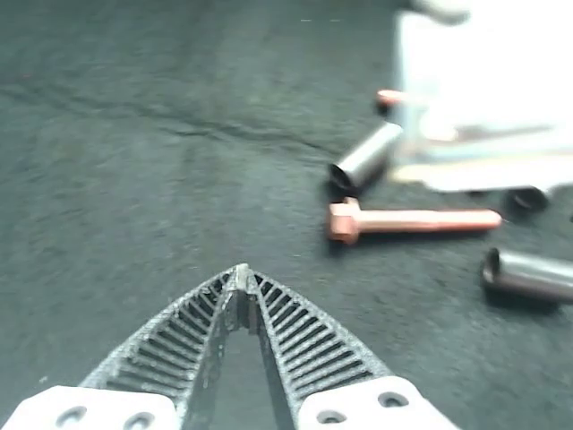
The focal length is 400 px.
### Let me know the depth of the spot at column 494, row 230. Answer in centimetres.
17.8

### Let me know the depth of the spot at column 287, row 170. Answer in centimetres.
19.0

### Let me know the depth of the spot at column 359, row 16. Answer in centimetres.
22.7

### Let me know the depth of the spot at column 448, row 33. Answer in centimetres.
22.1

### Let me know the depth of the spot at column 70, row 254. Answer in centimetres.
17.5

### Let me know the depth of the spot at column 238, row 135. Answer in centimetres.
19.8

